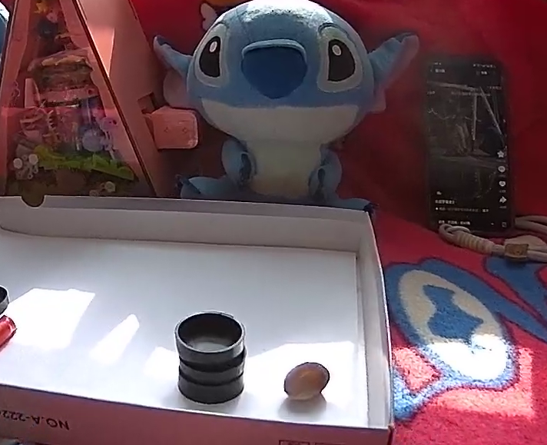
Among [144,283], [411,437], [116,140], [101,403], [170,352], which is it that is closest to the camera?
[101,403]

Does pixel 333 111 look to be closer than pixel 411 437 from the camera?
No

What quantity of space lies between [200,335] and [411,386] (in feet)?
0.37

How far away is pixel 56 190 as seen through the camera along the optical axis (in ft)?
1.60

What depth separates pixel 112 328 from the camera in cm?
31.7

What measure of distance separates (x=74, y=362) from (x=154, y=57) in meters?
0.34

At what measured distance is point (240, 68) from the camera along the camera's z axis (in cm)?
41.8

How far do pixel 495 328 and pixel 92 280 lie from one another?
26.1 cm

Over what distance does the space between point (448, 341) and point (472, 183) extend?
210 mm

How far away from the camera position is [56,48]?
17.92 inches

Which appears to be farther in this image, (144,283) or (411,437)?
(144,283)

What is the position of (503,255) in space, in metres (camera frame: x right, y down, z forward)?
(0.182, 0.021, 0.428)

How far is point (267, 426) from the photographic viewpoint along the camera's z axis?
0.682 ft

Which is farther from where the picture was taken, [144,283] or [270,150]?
[270,150]

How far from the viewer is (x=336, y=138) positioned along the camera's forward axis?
0.47 metres

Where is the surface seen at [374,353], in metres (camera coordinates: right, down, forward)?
(0.052, 0.065, 0.283)

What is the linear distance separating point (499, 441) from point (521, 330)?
0.10m

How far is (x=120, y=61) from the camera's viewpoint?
0.47 m

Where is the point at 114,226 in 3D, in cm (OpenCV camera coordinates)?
(-12.1, 0.1, 43.0)

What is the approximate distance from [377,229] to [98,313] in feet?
0.80

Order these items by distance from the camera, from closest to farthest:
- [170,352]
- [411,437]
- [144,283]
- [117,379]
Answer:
[411,437], [117,379], [170,352], [144,283]

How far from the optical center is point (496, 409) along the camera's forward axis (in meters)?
0.26

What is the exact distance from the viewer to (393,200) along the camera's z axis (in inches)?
20.09
